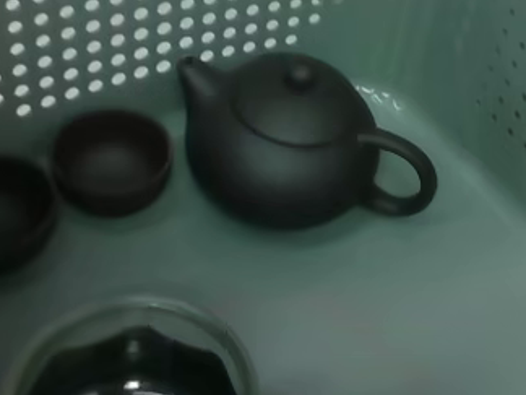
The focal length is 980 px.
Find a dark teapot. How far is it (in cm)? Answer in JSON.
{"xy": [289, 148], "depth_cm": 37.9}
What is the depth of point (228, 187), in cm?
38.7
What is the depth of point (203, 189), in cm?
40.7
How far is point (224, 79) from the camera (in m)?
0.41
